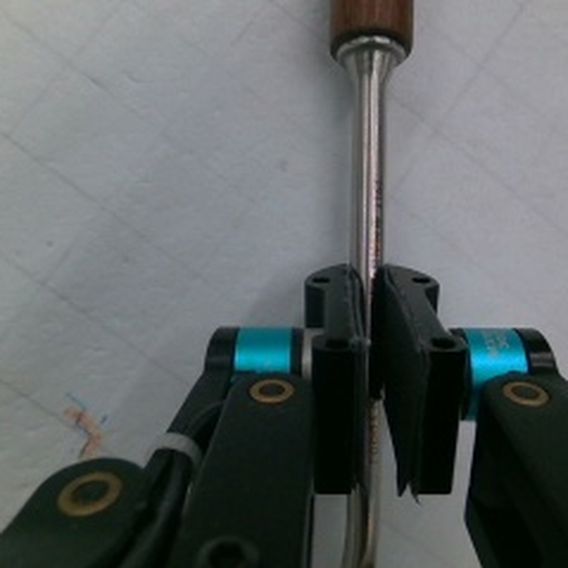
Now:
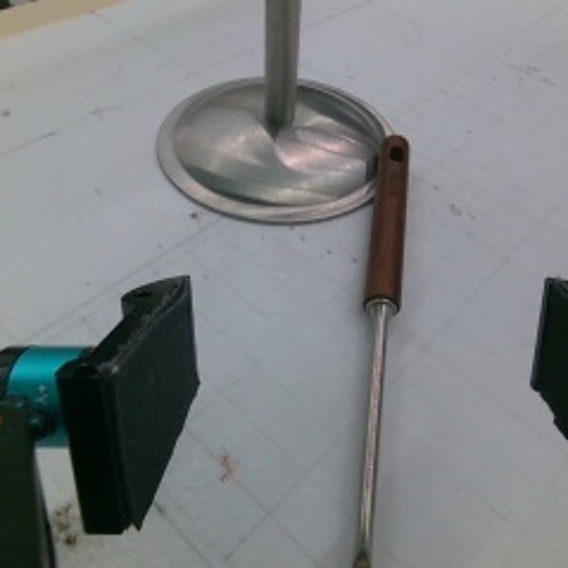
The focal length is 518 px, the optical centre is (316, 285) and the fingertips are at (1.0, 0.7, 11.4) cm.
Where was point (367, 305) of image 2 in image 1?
[339, 50]
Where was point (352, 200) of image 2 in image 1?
out of view
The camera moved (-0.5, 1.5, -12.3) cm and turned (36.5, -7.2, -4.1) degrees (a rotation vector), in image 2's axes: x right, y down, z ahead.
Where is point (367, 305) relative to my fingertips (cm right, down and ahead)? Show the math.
Same point in image 1: (339, 50)
Lens distortion: small
Without the rotation = (339, 50) rotated by (-36.5, 7.2, 4.1) degrees = (407, 400)
Disparity in y = 400 − 305 = 95 px
Pixels from centre = 400 − 285 = 115 px
Depth = (focal length × move down − pixels from centre × move ahead) ÷ disparity = (518 × 1.5 − 115 × (-12.3)) ÷ 95 = (777 − (-1414.5)) ÷ 95 = 2191.5 ÷ 95 = 23.1 cm
Right of the camera = (x − centre x) × depth ÷ focal length = (367 − 316) × 23.1 ÷ 518 = 2.3 cm
Down from the camera = (y − centre y) × depth ÷ focal length = (305 − 285) × 23.1 ÷ 518 = 0.9 cm
Offset = (right, down, depth) − fingertips = (2.3, 0.9, 23.1) − (1.0, 0.7, 11.4) = (1.3, 0.2, 11.7) cm
Between the fingers? no
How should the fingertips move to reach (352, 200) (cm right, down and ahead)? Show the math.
Same point in image 1: out of view, so can't triangulate
Depth by eye ≈ 29.2 cm
Right of the camera = (x − centre x) × depth ÷ focal length = (352 − 316) × 29.2 ÷ 518 = 2.0 cm
Down from the camera = (y − centre y) × depth ÷ focal length = (200 − 285) × 29.2 ÷ 518 = -4.8 cm
Offset = (right, down, depth) − fingertips = (2.0, -4.8, 29.2) − (1.0, 0.7, 11.4) = (1.0, -5.5, 17.8) cm
Between the fingers? no
